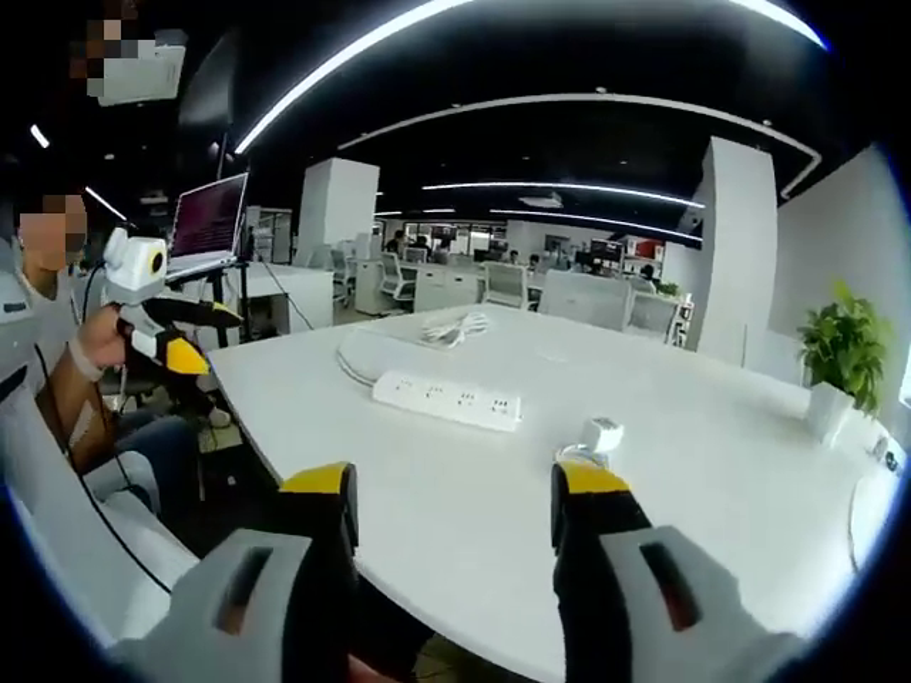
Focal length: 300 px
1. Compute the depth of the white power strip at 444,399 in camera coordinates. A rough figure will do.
Roughly 39 cm.
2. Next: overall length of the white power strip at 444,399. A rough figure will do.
I'd put the white power strip at 444,399 at 20 cm.
